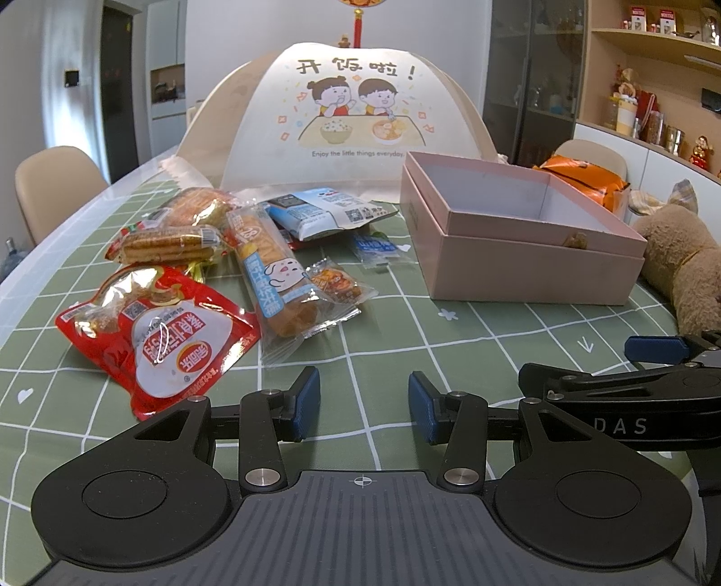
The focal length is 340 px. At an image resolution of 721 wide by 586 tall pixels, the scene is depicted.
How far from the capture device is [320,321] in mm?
184

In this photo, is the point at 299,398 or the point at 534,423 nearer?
the point at 534,423

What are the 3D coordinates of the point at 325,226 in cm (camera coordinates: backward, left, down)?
(-27.2, 2.9, -5.9)

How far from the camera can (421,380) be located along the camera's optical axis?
5.03 inches

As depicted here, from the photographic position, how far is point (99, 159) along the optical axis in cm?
214.2

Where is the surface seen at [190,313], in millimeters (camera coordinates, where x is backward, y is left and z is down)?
(-184, 102, 9)

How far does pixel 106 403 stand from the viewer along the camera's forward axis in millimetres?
140

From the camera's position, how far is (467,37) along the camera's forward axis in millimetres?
1550

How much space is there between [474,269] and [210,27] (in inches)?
79.93

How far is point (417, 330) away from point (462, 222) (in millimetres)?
74

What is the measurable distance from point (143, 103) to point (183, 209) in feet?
13.661

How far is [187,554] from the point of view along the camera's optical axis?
3.7cm

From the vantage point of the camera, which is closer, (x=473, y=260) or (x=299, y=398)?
(x=299, y=398)

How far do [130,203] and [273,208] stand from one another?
0.914 ft

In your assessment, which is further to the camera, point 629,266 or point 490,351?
point 629,266

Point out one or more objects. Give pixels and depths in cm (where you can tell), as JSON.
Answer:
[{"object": "long clear bread pack", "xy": [275, 275]}, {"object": "red pack", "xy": [153, 334], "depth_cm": 16.2}, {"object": "blue-white pack", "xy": [325, 212], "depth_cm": 28.4}, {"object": "domed food cover", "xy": [356, 113], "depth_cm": 40.5}, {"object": "biscuit pack", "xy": [165, 244], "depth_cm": 22.0}, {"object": "open pink box", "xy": [518, 235], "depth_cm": 21.0}]

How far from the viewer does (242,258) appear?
0.225m

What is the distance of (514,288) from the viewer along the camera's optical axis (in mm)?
234
